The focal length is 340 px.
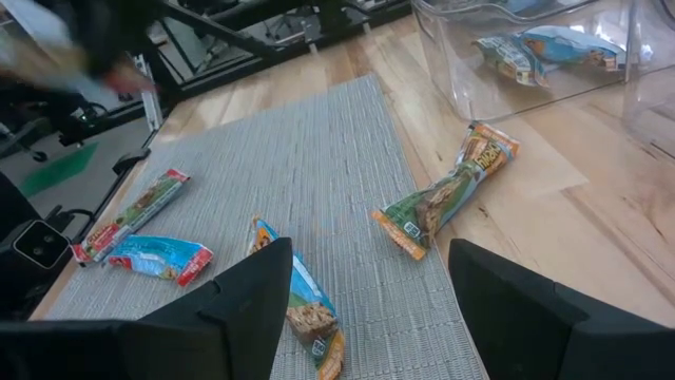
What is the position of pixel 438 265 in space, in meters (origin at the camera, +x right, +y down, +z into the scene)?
(0.067, 0.049, 0.229)

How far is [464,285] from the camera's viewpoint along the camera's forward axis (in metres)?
0.095

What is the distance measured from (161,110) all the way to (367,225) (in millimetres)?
577

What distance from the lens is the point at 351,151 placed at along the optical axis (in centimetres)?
36.5

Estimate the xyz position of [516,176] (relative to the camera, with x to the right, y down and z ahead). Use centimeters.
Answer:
(13.8, -1.2, 26.5)

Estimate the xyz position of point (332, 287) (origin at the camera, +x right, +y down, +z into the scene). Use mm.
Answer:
(-4, 68, 243)

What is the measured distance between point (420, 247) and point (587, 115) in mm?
198

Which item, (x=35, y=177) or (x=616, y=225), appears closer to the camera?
(x=616, y=225)

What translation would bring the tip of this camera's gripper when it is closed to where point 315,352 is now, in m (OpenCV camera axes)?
(-0.024, 0.076, 0.092)

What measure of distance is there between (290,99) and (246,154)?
0.451 feet

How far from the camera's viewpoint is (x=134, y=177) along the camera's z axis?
489 mm

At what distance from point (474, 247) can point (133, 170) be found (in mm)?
542

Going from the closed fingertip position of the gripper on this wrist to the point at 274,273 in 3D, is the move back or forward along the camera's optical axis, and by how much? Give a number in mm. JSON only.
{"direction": "back", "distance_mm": 25}

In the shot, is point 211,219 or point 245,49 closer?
point 211,219

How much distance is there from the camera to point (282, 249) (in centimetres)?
9.5

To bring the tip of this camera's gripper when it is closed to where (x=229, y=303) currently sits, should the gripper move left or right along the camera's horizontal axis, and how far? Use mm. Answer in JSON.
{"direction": "left", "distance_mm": 31}

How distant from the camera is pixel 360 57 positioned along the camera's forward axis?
1.863ft

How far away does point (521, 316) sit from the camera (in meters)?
0.070

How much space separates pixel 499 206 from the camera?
249 mm

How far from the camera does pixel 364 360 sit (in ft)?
0.646

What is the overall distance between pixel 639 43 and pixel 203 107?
60.8 cm

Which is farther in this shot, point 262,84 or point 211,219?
point 262,84

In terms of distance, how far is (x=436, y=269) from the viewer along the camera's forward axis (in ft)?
0.744

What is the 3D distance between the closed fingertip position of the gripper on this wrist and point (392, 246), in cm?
14.9

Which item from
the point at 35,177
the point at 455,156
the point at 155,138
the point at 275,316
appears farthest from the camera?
the point at 35,177

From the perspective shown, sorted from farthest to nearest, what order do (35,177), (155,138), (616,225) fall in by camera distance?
(35,177), (155,138), (616,225)

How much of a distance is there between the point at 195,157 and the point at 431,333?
396mm
